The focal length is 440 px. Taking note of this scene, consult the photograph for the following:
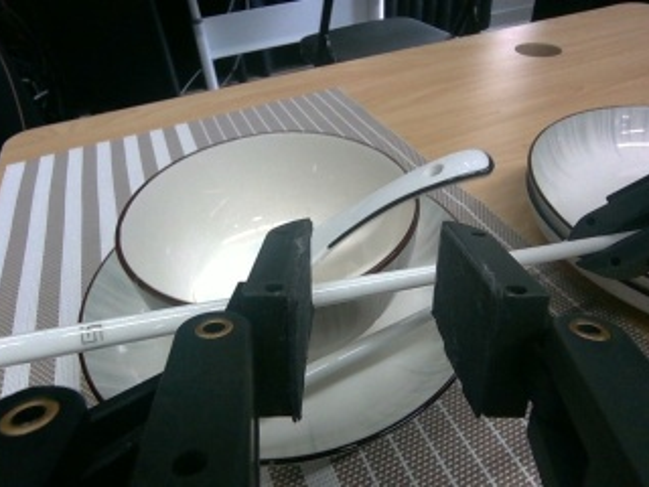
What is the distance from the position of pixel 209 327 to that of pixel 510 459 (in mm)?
143

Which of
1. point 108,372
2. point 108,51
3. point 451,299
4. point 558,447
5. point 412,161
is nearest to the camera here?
point 558,447

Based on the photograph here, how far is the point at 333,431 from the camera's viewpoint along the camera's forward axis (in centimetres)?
15.2

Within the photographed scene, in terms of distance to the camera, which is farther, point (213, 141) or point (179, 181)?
point (213, 141)

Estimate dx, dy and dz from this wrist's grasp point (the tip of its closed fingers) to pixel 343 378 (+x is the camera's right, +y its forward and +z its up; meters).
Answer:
(-0.004, 0.068, -0.048)

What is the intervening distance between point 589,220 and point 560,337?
10.9 cm

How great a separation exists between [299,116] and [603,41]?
373 mm

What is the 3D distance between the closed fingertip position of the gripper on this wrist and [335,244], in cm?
6.3

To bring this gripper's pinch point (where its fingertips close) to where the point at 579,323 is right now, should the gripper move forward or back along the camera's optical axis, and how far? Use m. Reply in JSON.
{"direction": "back", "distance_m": 0.046}

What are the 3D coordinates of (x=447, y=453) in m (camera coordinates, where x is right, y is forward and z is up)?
(0.047, 0.165, -0.080)

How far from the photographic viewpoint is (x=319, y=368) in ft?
0.539

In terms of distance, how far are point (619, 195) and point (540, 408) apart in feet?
0.375

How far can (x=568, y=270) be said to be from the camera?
0.229 metres

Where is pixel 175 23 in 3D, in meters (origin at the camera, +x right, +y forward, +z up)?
(-0.556, 1.650, 0.822)

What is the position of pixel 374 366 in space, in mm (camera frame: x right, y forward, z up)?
(21, 185, -52)

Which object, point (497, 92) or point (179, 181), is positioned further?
point (497, 92)

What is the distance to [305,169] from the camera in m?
0.215

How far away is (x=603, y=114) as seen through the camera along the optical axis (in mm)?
276

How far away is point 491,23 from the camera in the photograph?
2476 millimetres

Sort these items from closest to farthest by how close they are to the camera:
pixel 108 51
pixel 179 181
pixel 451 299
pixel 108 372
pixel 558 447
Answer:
pixel 558 447 → pixel 451 299 → pixel 108 372 → pixel 179 181 → pixel 108 51

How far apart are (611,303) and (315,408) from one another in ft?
0.503

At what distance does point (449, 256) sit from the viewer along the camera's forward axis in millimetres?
91

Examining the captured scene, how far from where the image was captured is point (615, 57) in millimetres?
455

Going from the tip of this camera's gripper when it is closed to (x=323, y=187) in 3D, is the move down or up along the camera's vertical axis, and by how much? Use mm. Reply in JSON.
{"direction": "up", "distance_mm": 35}

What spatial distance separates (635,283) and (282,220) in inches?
6.19

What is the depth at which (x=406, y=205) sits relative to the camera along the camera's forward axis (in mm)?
175

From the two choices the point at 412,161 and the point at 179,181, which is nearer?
the point at 179,181
